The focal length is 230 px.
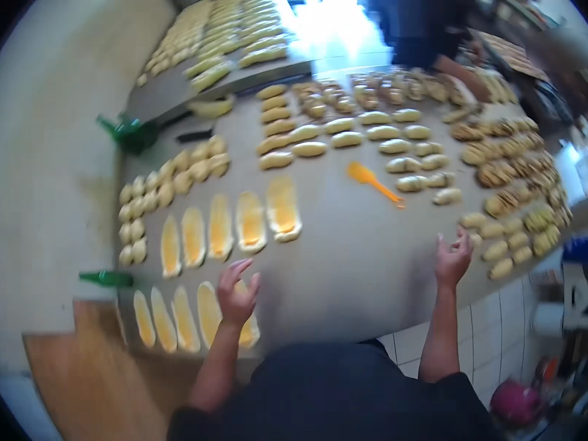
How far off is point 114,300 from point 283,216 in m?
0.765

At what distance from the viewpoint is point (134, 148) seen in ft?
2.565

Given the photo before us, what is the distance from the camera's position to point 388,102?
0.627m

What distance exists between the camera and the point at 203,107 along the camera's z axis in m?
0.742

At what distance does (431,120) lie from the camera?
0.587 metres

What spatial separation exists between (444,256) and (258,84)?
811 mm

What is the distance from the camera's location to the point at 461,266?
37.0cm

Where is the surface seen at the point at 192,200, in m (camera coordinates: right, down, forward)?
(-0.336, -0.065, 0.695)

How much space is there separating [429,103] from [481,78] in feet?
1.245

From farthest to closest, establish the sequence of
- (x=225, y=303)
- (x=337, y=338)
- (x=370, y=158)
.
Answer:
1. (x=370, y=158)
2. (x=337, y=338)
3. (x=225, y=303)

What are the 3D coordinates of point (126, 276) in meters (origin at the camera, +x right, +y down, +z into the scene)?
(-0.641, 0.213, 0.668)

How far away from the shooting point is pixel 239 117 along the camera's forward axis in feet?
2.396

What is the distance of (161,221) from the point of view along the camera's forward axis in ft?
2.275

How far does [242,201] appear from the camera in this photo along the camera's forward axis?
0.651 m

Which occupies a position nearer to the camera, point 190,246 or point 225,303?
point 225,303

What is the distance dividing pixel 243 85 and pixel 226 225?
540 mm

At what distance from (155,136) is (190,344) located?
0.815 meters

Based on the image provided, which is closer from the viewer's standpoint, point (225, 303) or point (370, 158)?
point (225, 303)

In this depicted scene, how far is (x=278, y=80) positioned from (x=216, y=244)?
62.0 centimetres

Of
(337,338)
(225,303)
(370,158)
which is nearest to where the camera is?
(225,303)

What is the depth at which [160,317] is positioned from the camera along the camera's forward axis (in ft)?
1.987

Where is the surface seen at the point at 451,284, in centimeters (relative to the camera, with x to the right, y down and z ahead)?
(32.1, 13.1, 36.7)

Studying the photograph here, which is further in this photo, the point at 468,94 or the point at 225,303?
the point at 468,94
